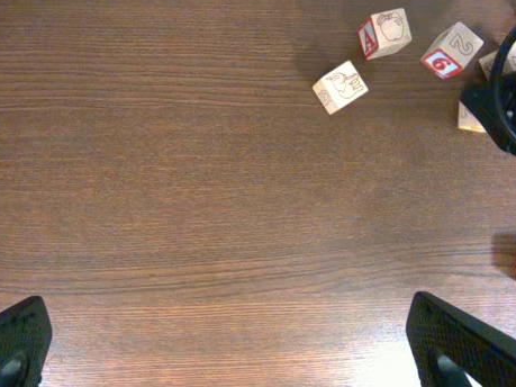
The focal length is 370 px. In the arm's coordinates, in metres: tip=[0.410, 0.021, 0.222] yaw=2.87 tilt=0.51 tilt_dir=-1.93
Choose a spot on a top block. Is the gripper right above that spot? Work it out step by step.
Top block: at (383, 33)
Where the gripper would land: (216, 237)
Error right in the picture ≈ 0.140 m
Error up in the picture ≈ 0.177 m
Picture right, in the arm's axes = (cos(yaw), sin(yaw)) = (cos(2.87), sin(2.87)) = (-0.963, 0.268)
Picture up, in the arm's axes = (-sin(yaw), cos(yaw)) = (-0.268, -0.963)
Move = error right × picture right + error up × picture up = 0.140 × (-0.963, 0.268) + 0.177 × (-0.268, -0.963) = (-0.182, -0.133) m
New position = tip + move = (0.410, 0.021) + (-0.182, -0.133) = (0.228, -0.112) m
Distance to move = √((-0.182)² + (-0.133)²) = 0.225 m
Lined up (within 0.02 m)? 0.225 ≥ 0.02, so no
